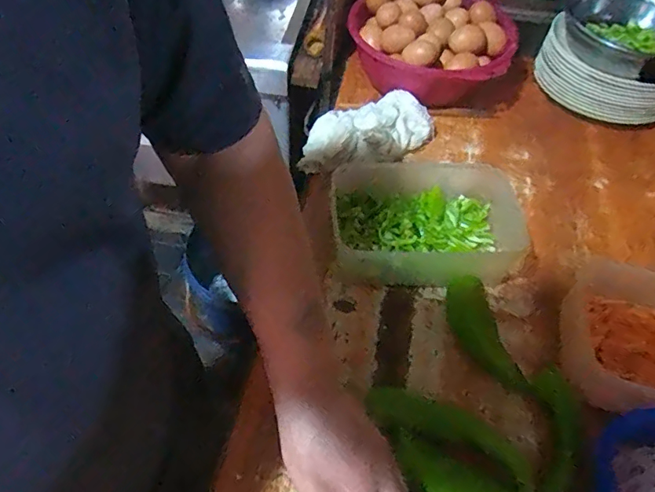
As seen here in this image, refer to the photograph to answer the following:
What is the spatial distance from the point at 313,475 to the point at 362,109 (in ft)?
1.799

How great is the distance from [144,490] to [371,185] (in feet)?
1.420

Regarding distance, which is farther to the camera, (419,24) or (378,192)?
(419,24)

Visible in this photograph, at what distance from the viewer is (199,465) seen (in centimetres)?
50.6

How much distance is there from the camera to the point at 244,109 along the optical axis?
356mm

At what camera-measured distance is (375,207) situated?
0.614 m

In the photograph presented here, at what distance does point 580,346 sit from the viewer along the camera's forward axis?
1.826ft

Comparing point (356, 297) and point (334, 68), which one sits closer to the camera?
point (356, 297)

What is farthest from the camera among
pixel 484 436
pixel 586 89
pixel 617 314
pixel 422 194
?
pixel 586 89

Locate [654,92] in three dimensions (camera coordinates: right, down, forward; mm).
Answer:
(463, -219, 716)

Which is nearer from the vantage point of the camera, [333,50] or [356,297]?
[356,297]

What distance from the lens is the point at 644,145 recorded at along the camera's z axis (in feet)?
2.589

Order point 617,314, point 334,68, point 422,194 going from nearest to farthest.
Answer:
point 617,314 → point 422,194 → point 334,68

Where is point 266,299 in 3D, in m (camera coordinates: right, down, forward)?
(-0.049, 0.042, 0.389)

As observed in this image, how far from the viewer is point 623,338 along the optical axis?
0.557 meters

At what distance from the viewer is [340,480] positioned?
0.359 metres

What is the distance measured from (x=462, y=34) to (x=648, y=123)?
31.1 centimetres

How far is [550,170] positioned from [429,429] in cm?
44.8

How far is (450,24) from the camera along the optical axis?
2.539ft

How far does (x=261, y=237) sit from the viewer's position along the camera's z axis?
15.22 inches

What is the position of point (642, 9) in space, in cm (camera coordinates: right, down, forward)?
(49.5, -37.4, 79.2)

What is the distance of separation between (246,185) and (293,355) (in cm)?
13.9

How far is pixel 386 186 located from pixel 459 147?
0.175 m
